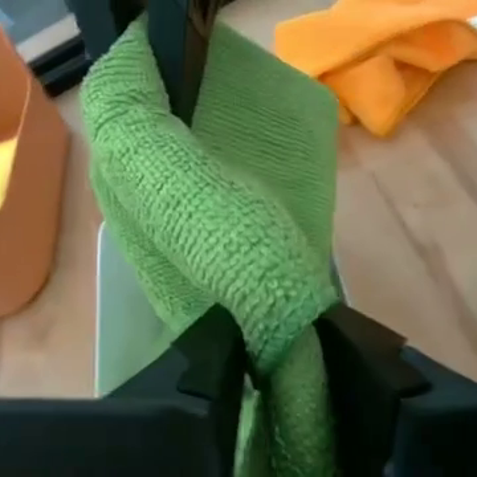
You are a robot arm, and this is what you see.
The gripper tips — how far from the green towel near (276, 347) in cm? 2.5 centimetres.
